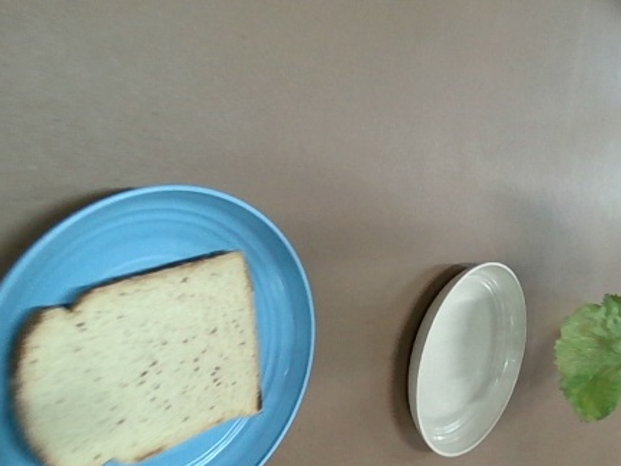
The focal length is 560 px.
For my lab report, what is the width of the bread?
(A) 22.5 cm (B) 13.4 cm
B
Give the 3D distance separating the bread at pixel (124, 374) and the blue plate at pixel (136, 231).
(A) 7.7 cm (B) 4.1 cm
A
Tell me how far into the scene the bread sits, measured from the camera.
(A) 29.4 cm (B) 18.3 cm
A
